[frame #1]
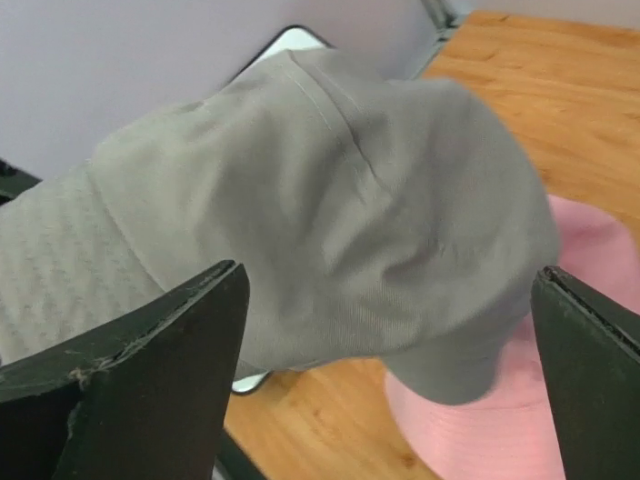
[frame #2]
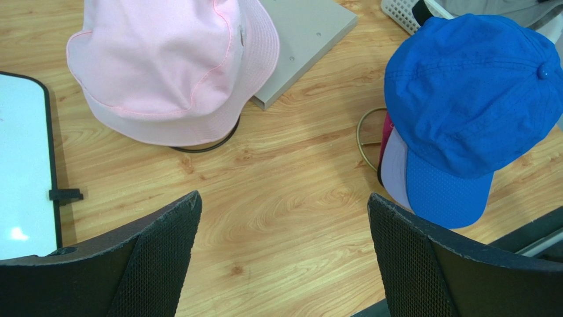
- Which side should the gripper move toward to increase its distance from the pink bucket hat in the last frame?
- right
